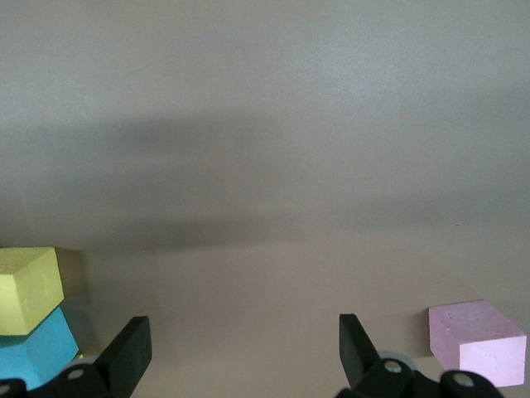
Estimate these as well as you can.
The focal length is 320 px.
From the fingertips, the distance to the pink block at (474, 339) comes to 26.4 cm.
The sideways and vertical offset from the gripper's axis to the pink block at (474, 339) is 21.2 cm right and 9.0 cm down.
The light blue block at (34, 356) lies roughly 27.6 cm from the fingertips.
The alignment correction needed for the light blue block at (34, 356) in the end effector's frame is 21.4 cm left and 10.9 cm down.
